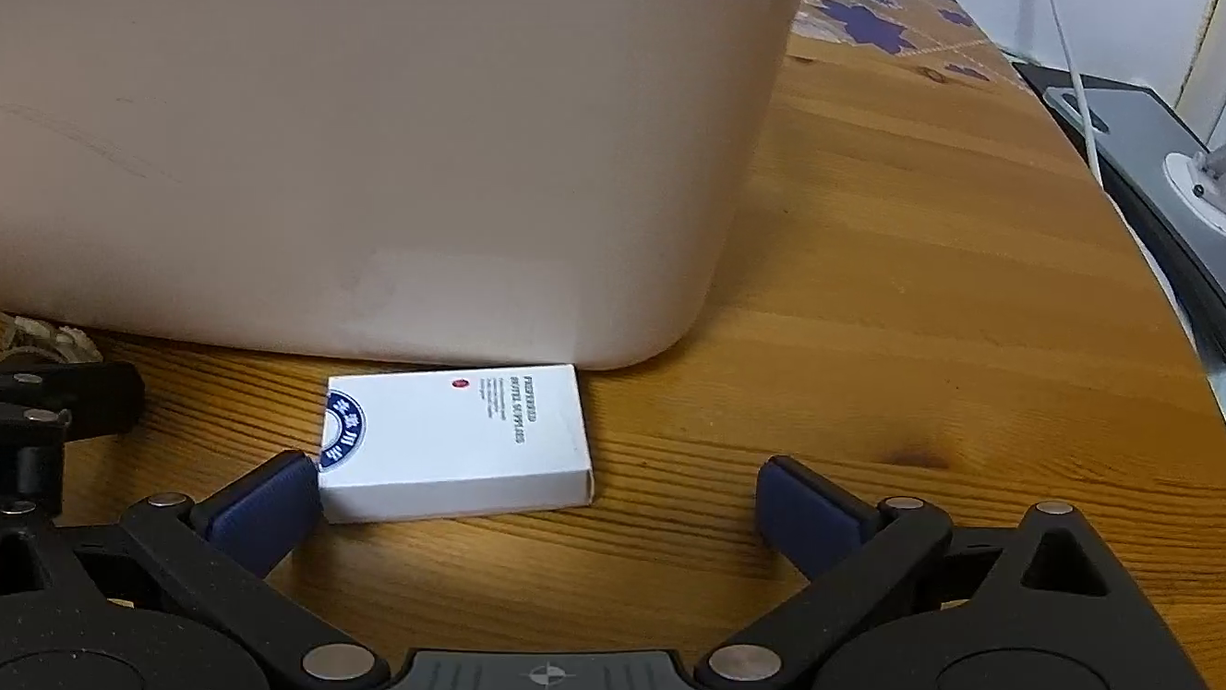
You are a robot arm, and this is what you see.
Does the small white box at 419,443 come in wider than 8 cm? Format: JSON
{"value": false}
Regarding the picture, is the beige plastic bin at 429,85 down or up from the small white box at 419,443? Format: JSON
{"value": "up"}
